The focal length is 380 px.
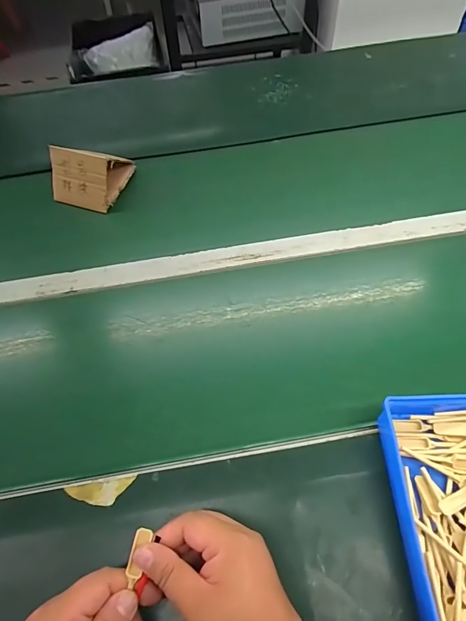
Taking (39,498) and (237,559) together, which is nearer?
(237,559)

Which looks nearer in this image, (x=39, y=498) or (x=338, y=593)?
(x=338, y=593)

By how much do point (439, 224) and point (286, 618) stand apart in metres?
0.533

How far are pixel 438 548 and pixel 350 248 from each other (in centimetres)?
38.1

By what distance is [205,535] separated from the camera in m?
0.272

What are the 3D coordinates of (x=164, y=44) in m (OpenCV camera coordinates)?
(-0.386, -1.488, 2.232)

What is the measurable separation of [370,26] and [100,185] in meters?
1.923

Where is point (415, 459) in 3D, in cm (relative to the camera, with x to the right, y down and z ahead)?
(17.3, 14.2, 35.8)

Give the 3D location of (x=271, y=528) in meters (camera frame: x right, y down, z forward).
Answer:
(0.036, 0.201, 0.341)

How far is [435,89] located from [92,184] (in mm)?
675

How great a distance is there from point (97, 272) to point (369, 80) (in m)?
0.676

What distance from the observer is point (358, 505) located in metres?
0.347

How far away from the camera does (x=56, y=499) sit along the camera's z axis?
14.57 inches

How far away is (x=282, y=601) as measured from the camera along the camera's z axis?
252mm

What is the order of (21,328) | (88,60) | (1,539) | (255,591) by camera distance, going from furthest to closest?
(88,60), (21,328), (1,539), (255,591)

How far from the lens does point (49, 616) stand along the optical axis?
0.246 meters

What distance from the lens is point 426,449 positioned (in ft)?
1.184

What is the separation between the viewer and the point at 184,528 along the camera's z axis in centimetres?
28.0

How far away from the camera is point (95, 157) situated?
58.2 cm

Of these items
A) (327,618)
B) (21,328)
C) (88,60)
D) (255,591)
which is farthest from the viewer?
(88,60)

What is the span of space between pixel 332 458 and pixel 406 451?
69mm

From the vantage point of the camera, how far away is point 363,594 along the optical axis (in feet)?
1.013

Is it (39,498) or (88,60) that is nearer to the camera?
(39,498)
